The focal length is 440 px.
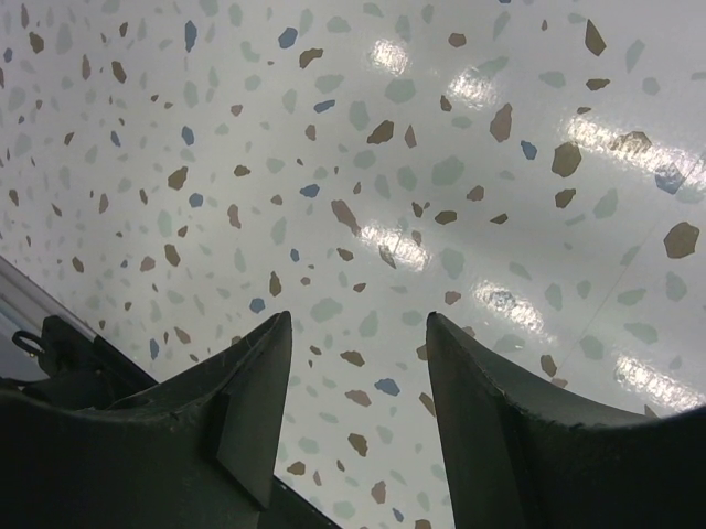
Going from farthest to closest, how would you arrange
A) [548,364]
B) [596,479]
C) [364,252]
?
[364,252] → [548,364] → [596,479]

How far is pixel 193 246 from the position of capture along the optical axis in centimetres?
36.4

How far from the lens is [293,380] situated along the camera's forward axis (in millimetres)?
344

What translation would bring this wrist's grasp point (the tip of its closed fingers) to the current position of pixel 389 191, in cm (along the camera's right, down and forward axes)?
(2.0, -7.0, 13.3)

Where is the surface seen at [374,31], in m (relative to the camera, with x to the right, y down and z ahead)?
(0.008, -0.149, 0.267)

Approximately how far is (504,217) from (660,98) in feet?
0.309

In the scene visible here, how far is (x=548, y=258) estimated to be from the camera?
24.9 cm

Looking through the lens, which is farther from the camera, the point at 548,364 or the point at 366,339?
the point at 366,339

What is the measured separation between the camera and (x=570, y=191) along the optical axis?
9.37 inches

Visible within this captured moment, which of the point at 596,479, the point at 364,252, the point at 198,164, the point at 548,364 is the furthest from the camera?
the point at 198,164

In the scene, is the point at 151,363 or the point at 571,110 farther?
the point at 151,363

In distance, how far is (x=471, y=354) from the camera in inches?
4.08

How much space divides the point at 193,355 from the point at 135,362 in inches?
3.24

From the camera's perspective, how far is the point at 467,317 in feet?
0.906

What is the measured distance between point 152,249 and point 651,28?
38.5 cm

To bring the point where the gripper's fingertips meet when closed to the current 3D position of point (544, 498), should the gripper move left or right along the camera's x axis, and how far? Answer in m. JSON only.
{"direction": "right", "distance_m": 0.027}

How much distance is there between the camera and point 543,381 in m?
0.088

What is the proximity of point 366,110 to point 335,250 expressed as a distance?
0.314 ft

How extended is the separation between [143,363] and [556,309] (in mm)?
372

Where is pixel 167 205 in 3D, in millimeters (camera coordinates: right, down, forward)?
(-166, -56, 368)

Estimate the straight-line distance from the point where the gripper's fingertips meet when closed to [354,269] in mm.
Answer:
155

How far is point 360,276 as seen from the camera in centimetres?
30.3

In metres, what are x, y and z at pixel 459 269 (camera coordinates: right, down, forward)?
(0.061, -0.001, 0.272)

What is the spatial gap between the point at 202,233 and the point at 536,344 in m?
0.267

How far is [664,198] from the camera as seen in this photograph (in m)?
0.220

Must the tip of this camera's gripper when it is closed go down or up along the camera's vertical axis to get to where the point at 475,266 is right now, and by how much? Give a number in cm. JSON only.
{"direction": "up", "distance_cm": 2.1}

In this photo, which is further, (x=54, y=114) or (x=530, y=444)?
(x=54, y=114)
